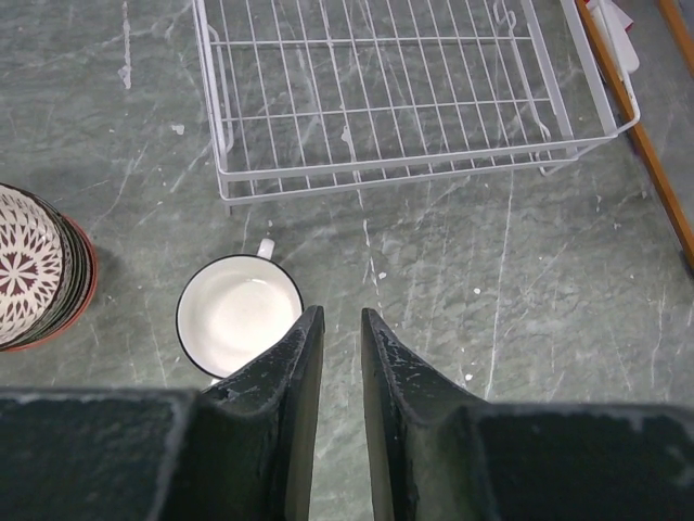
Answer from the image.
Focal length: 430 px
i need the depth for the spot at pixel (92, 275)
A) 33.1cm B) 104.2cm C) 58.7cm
A
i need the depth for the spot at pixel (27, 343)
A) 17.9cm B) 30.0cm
B
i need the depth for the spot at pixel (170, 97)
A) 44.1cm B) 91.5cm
A
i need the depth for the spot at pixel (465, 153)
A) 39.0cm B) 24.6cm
A
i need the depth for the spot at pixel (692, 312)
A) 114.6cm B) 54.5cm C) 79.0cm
B
